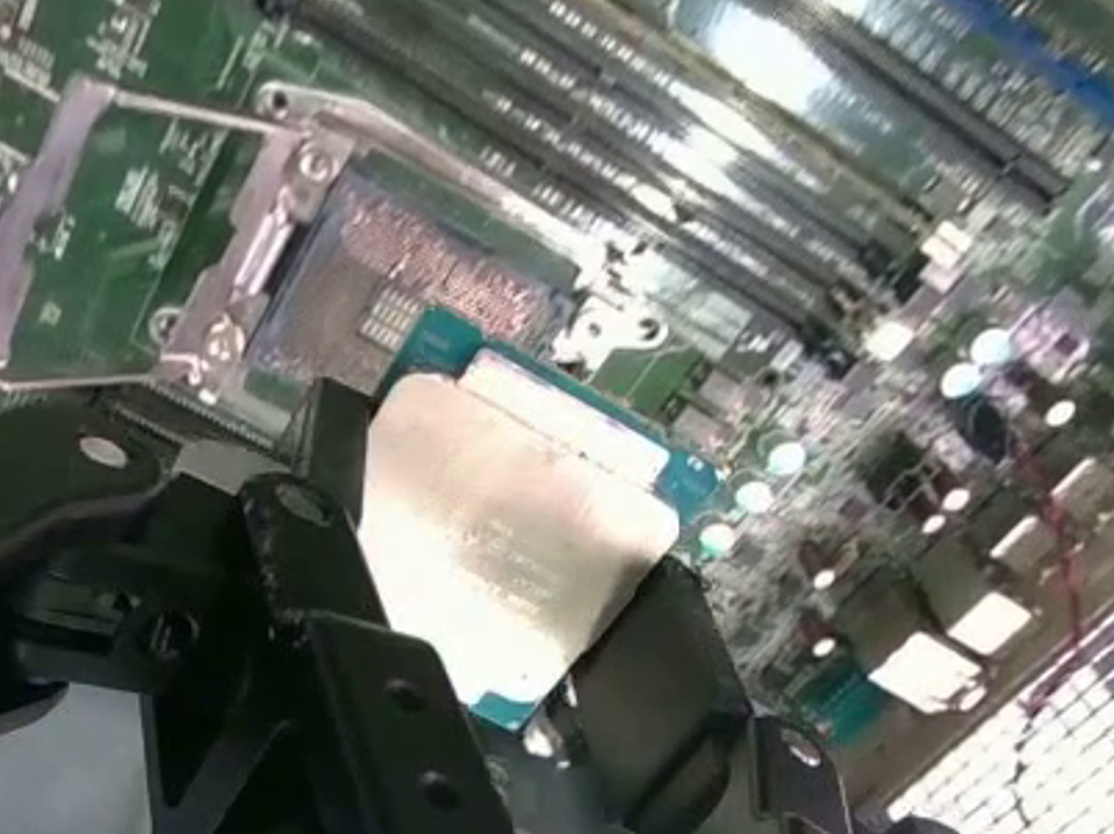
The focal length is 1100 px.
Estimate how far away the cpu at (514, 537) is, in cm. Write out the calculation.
Actual size ≈ 4.1 cm
Endpoints: (365, 443), (620, 605)
Size in pixels = √((620 - 365)² + (605 - 443)²) = 302 px
Distance from the camera = focal length · actual size / size in pixels = 1100 · 4.1 / 302 = 14.9 cm
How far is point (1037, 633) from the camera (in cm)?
25.9
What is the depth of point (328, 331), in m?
0.25
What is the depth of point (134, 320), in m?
0.25
